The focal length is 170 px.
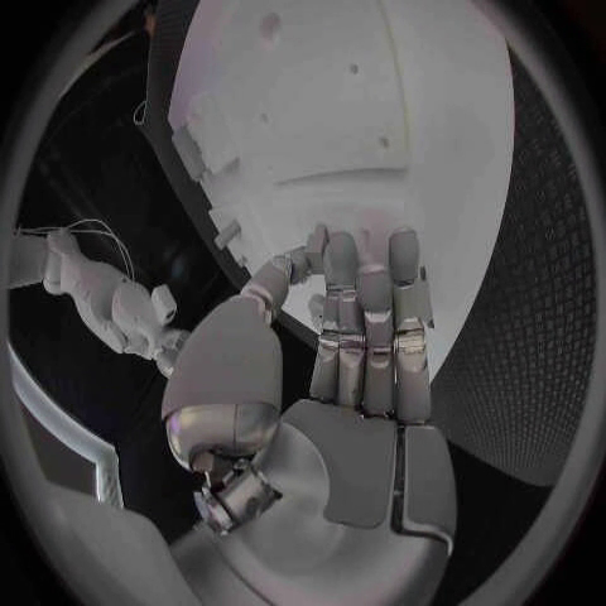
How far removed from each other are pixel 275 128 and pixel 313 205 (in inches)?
2.12

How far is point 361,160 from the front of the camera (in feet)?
0.251

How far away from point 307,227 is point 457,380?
193mm

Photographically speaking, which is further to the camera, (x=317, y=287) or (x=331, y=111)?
(x=317, y=287)

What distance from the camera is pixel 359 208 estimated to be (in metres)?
0.102

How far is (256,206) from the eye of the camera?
0.177 metres

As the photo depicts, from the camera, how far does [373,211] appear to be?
97mm

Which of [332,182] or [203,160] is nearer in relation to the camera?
[332,182]

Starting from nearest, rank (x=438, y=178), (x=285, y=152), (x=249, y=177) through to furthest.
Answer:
(x=438, y=178)
(x=285, y=152)
(x=249, y=177)

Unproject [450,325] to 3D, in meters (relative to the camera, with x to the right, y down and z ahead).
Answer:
(0.110, 0.013, 0.105)

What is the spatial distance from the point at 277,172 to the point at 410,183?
9.6 cm

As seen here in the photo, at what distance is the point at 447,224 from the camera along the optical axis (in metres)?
0.071

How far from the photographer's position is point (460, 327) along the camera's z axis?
0.100 metres

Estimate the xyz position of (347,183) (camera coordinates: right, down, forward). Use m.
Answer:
(0.026, -0.060, 0.097)

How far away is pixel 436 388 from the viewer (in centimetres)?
15.6

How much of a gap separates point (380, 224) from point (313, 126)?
0.062 m

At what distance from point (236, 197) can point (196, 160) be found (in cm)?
6.6

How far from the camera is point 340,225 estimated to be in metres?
0.120

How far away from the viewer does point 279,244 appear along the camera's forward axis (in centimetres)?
19.4

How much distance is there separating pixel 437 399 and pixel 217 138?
1.097ft

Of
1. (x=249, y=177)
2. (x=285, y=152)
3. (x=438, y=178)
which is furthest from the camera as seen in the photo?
(x=249, y=177)

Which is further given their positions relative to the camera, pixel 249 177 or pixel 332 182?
pixel 249 177

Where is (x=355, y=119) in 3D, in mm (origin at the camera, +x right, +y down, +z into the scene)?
(24, -72, 65)
